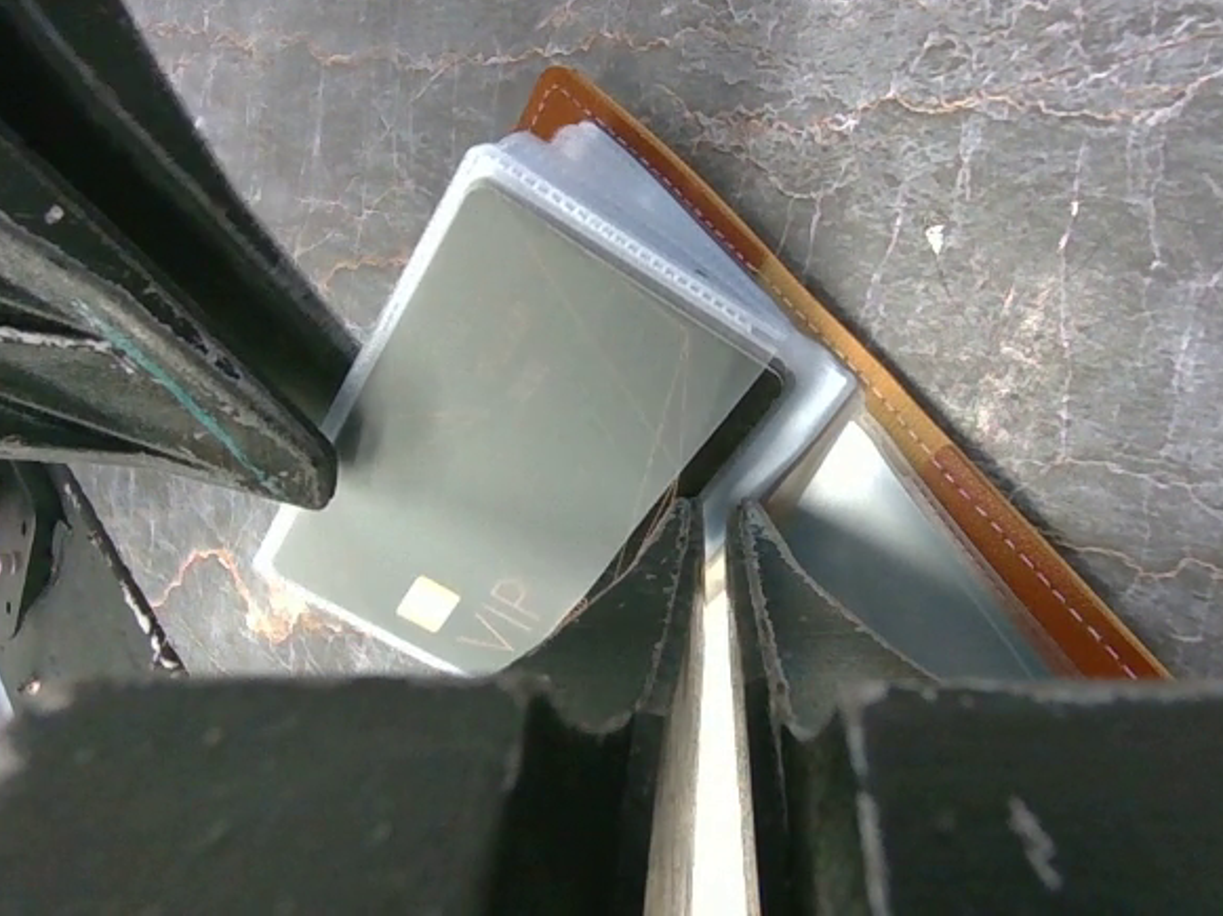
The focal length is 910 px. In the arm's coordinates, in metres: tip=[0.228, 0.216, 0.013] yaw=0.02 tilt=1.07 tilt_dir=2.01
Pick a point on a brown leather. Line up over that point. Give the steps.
Brown leather: pixel (1074, 620)
Where the gripper would land: (746, 512)
Error right in the image ≈ 0.056 m
Error up in the image ≈ -0.012 m
Image right, in the arm's axes = (cos(yaw), sin(yaw)) = (cos(0.02), sin(0.02)) = (1.000, 0.020)
Image up, in the arm's axes = (-sin(yaw), cos(yaw)) = (-0.020, 1.000)
Move = error right · image right + error up · image up = 0.056 · (1.000, 0.020) + (-0.012) · (-0.020, 1.000) = (0.056, -0.011) m
New position = tip + move = (0.228, 0.216) + (0.056, -0.011) = (0.284, 0.205) m
Distance to move = √(0.056² + (-0.011)²) = 0.057 m
Lined up before moving (within 0.02 m)? 0.057 ≥ 0.02, so no
